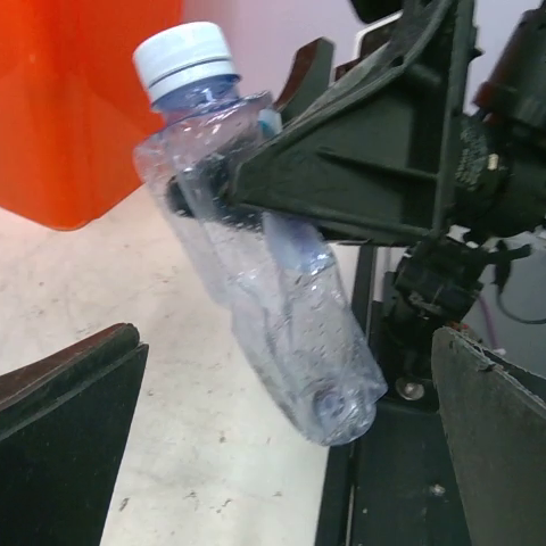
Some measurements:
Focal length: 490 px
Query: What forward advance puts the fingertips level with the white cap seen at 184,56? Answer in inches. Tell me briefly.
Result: 3.0 in forward.
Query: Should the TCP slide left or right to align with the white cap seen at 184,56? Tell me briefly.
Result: Pretty sure it's left.
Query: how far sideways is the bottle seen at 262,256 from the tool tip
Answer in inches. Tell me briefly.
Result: Something like 0.4 in to the left.
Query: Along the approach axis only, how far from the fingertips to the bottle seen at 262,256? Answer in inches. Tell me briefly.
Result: About 1.5 in along the axis.
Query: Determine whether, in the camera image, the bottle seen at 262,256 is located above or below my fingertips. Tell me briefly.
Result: The bottle seen at 262,256 appears above the fingertips in the camera image.
